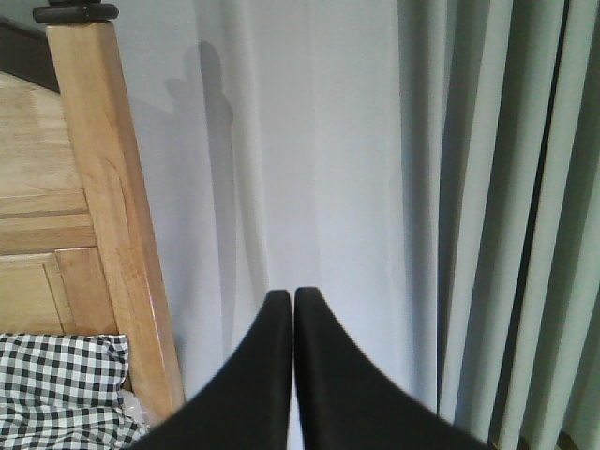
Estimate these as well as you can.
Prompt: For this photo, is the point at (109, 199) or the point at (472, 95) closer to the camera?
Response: The point at (109, 199)

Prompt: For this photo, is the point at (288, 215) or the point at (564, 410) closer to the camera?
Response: The point at (288, 215)

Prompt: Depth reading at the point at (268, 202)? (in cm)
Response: Around 68.8 cm

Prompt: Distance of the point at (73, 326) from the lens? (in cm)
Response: Around 69.5 cm

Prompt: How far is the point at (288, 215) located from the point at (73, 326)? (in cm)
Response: Around 35.8 cm

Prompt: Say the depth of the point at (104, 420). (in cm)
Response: Around 63.4 cm

